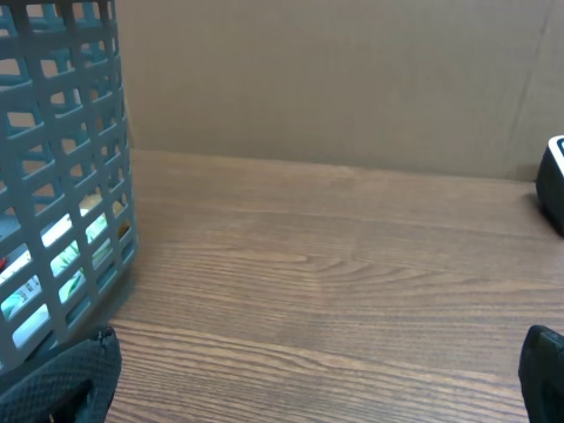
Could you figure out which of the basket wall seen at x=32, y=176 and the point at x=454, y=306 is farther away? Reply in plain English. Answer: Of the basket wall seen at x=32, y=176 and the point at x=454, y=306, the more distant from the viewpoint is the point at x=454, y=306.
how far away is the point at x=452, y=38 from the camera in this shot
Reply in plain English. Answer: The point at x=452, y=38 lies at roughly 49.9 cm from the camera.
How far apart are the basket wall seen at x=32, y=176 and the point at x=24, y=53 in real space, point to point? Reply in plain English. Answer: The basket wall seen at x=32, y=176 and the point at x=24, y=53 are 6.3 cm apart.
